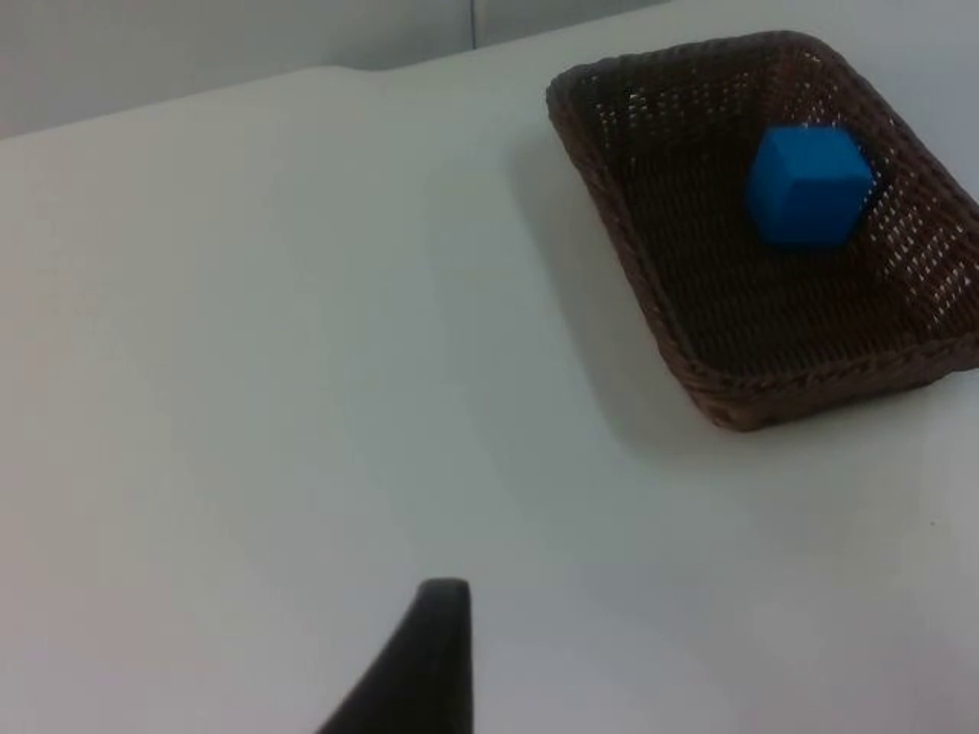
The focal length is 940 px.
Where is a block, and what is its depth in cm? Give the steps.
Position in the image: (809, 184)
Endpoints: (747, 185), (874, 185)
Size in pixels = 874 - 747 = 127 px
Actual size ≈ 7.4 cm
Distance from the camera = focal length × actual size / size in pixels = 940 × 7.4 / 127 = 54.8 cm
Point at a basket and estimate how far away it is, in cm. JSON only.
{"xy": [620, 246], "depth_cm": 49.9}
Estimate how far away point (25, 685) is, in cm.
41.1
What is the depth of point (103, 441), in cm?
49.9
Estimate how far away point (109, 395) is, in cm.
52.0
